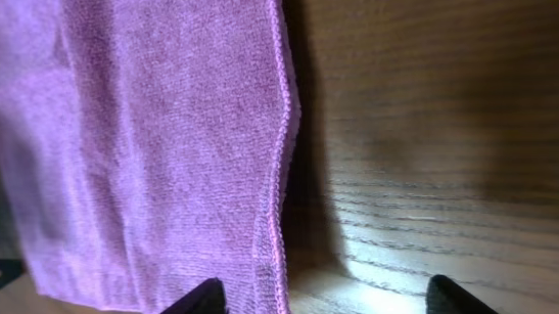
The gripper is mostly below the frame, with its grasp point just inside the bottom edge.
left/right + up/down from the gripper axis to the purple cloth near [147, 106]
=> Left by 9.3 centimetres, up by 3.4 centimetres.
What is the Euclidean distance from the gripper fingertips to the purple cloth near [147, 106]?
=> 14.4 centimetres.
